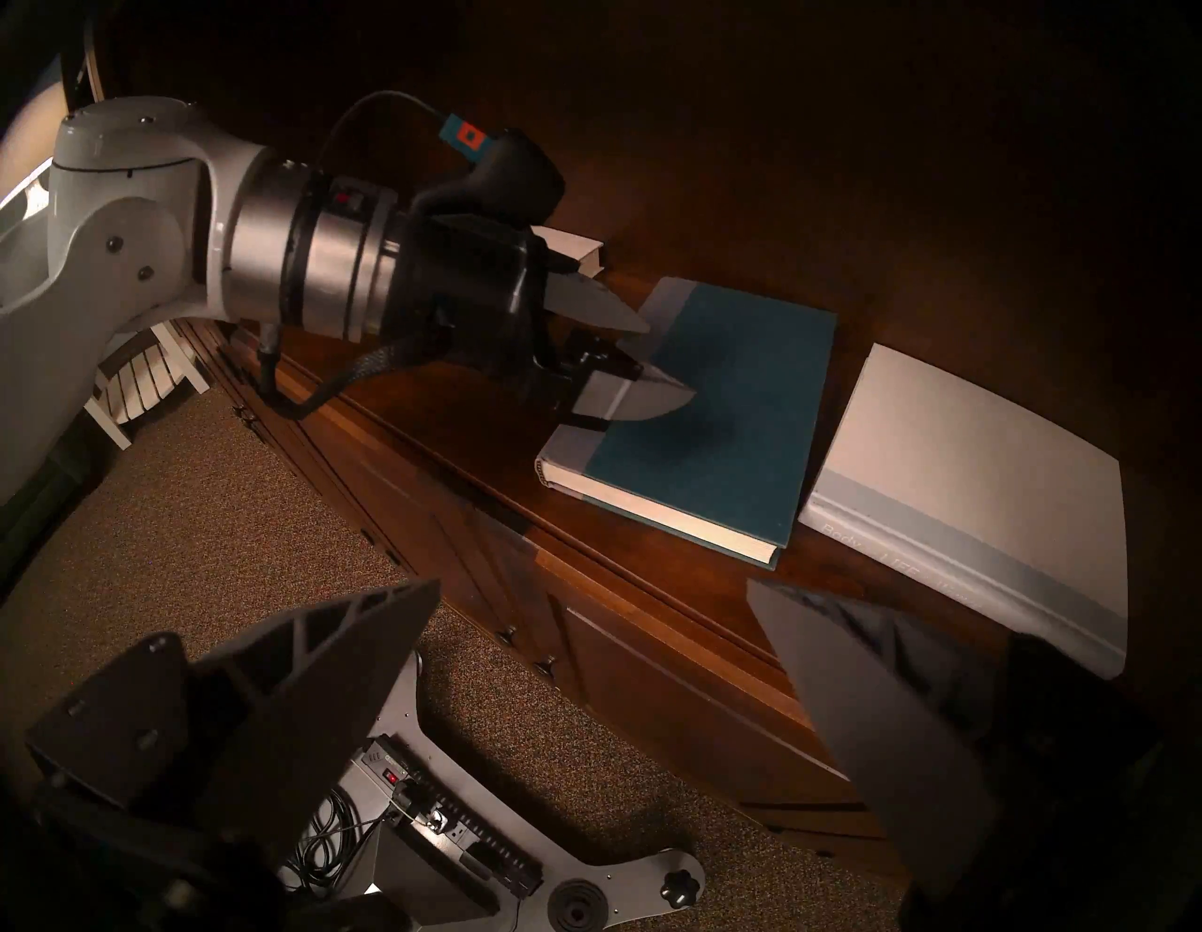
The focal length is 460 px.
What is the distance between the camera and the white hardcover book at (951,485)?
277 mm

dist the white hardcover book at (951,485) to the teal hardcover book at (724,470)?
159 mm

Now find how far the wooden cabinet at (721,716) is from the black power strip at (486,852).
607 mm

